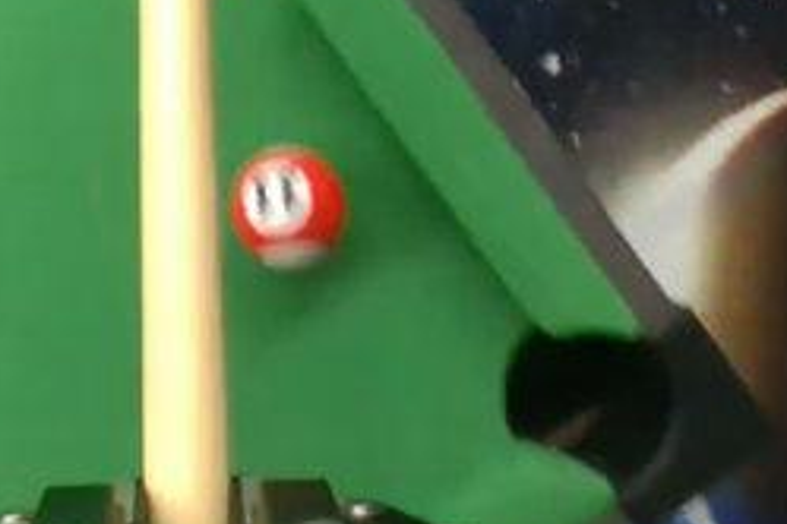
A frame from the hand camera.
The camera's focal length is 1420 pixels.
**Question:** Which way should the camera pan to push the cue further from the centre of the view, left or right? Return JSON.
**Answer:** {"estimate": "right"}

**Question:** If a level laser beam moves upward across the image from its bottom, which of the pool ball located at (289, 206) or the cue does it cross first? Return JSON.
**Answer:** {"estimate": "the cue"}

**Question:** If pixels are streamed from the bottom row upward, does the cue arrive before the pool ball? Return JSON.
**Answer:** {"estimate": "yes"}

**Question:** Would you be wrong to say the cue is in neither the centre nor the right of the picture? Return JSON.
**Answer:** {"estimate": "no"}

**Question:** Suppose we store range-from-camera for the cue and the pool ball. Which gets the minimum of the two ranges, the pool ball or the cue? Return JSON.
**Answer:** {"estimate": "the cue"}

